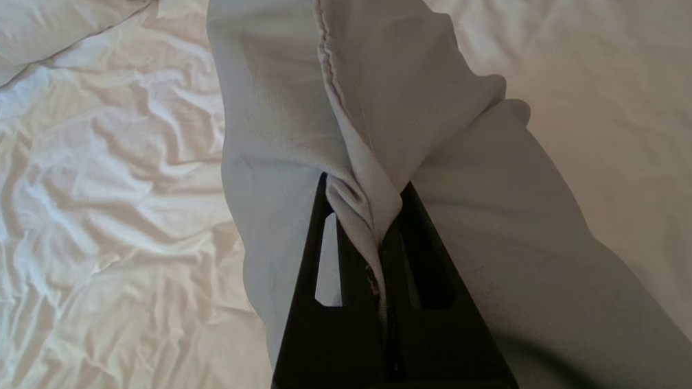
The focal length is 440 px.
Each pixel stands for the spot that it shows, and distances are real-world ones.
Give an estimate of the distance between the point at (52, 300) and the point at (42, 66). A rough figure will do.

around 0.64 m

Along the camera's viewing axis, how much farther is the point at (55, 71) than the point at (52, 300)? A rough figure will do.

around 0.31 m

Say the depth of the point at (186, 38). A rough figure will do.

around 0.86 m

